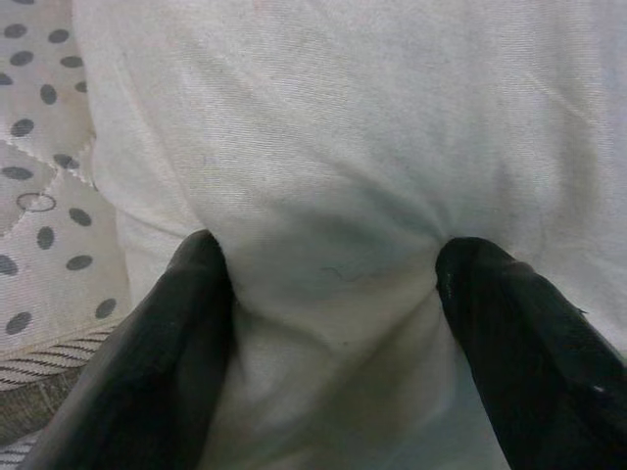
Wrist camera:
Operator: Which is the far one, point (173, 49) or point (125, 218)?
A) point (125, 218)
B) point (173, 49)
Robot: A) point (125, 218)
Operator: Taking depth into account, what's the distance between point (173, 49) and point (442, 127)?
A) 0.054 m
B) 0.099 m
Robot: A) 0.054 m
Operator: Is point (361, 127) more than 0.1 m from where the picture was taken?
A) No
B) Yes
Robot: A) No
